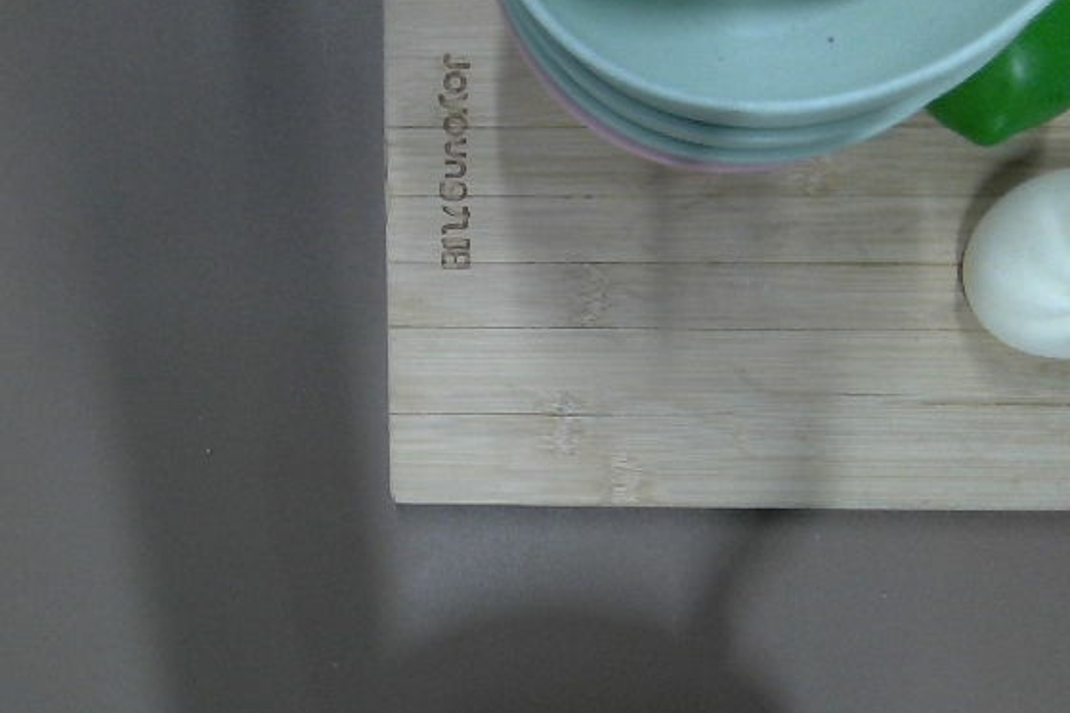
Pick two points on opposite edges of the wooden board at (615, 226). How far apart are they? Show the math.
Actual size ≈ 19.7 cm
Edge pixels: (388, 226), (971, 226)
Apparent size = 971 - 388 = 583 px
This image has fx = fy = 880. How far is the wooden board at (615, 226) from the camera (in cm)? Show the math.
Distance from the camera = focal length · actual size / apparent size = 880 · 19.7 / 583 = 29.7 cm
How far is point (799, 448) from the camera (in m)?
0.312
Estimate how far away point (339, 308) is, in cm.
32.1
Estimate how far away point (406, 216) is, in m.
0.303
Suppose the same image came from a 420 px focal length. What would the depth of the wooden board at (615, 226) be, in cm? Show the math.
Distance from the camera = focal length · actual size / apparent size = 420 · 19.7 / 583 = 14.2 cm
